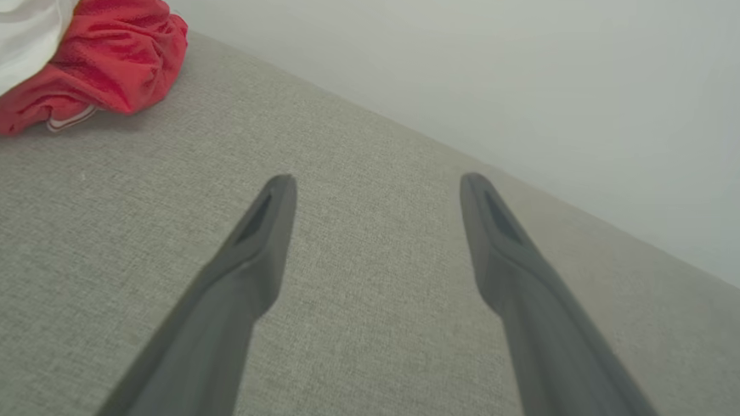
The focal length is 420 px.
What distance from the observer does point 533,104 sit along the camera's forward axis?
0.585 m

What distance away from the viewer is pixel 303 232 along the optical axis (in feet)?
0.927

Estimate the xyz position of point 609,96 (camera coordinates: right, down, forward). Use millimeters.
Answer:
(338, -157, 555)

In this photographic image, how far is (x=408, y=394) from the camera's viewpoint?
23.2 centimetres

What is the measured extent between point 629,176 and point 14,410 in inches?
28.12

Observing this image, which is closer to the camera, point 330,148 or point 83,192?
point 83,192

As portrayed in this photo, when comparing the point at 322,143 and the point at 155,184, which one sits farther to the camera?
the point at 322,143

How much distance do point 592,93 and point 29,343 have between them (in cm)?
63.0

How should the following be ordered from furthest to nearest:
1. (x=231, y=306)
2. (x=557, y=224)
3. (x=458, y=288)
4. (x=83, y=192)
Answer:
(x=557, y=224) → (x=458, y=288) → (x=83, y=192) → (x=231, y=306)

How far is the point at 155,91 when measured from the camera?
314 mm

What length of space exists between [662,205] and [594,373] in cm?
72.4

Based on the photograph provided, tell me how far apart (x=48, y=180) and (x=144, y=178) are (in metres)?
0.049

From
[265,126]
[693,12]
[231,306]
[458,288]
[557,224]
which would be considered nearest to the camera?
[231,306]

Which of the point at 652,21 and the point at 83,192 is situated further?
the point at 652,21

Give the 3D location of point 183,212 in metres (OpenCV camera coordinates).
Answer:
(-0.113, 0.002, 0.260)

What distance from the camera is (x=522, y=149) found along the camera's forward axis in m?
0.630

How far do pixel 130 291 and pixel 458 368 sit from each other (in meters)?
0.183

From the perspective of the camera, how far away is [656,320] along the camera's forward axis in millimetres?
362

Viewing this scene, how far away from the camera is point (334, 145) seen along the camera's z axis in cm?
37.3

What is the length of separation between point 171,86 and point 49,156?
115 millimetres

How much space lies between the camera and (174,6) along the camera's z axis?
608 mm

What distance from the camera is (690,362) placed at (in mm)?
336

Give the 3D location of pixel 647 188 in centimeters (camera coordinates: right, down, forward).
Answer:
(43.6, -2.8, 62.8)
